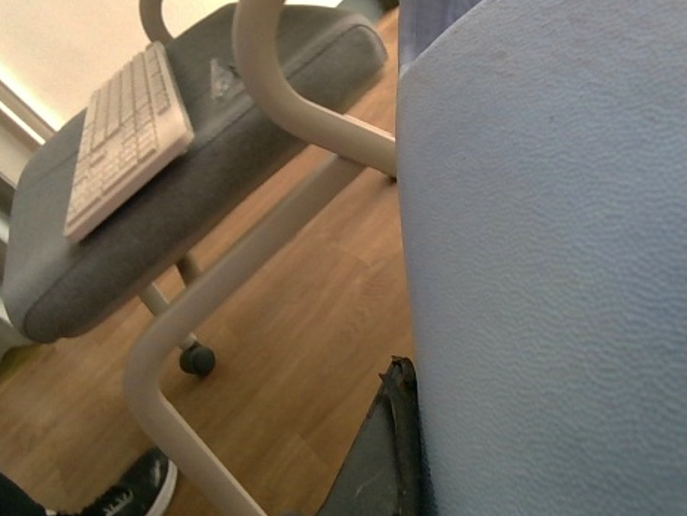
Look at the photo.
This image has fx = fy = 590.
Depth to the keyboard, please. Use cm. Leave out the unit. 56.2
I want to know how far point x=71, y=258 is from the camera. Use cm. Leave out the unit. 52.2
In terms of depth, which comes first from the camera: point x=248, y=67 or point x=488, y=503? point x=488, y=503
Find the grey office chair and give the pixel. x=183, y=171
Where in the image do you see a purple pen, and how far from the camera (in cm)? Not in the image.
